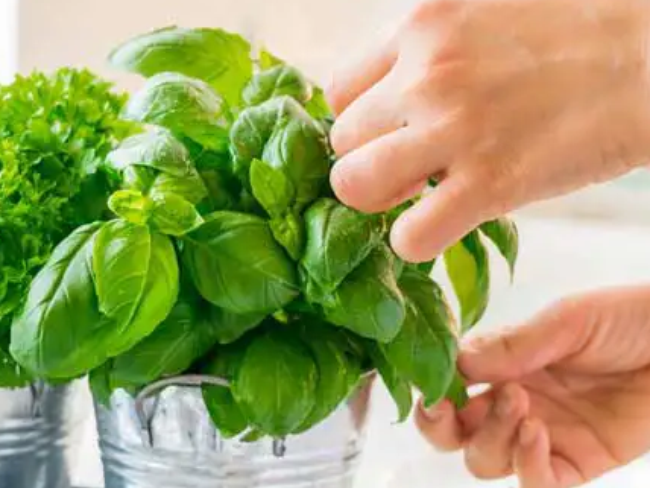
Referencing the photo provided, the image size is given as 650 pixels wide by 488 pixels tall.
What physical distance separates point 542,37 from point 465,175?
0.26 ft

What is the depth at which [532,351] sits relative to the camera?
0.99 meters

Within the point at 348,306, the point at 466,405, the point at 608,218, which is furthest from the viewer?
the point at 608,218

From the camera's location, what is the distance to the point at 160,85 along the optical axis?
732mm

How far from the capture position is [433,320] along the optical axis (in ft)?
2.47

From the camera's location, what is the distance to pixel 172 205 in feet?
2.22

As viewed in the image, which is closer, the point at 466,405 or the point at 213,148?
the point at 213,148

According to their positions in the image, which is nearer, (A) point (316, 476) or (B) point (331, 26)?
(A) point (316, 476)

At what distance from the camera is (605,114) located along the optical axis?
718mm

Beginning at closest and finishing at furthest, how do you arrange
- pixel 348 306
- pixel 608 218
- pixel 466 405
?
pixel 348 306 < pixel 466 405 < pixel 608 218

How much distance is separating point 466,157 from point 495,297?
3.10 feet

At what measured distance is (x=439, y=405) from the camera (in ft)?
2.99

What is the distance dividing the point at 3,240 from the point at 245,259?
130mm

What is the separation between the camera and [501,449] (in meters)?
0.96

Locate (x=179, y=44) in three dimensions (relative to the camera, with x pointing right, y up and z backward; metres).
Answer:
(-0.07, 0.10, -0.78)

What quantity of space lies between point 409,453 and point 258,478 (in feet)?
1.85

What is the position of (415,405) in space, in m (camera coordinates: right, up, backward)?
(0.06, -0.11, -1.04)

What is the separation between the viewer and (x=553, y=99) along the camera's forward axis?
718mm

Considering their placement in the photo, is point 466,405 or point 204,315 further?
point 466,405

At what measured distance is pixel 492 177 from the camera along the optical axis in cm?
71

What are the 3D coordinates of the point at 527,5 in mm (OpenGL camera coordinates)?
(95, 113, -738)

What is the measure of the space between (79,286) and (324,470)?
0.17 meters

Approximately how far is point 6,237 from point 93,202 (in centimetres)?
6
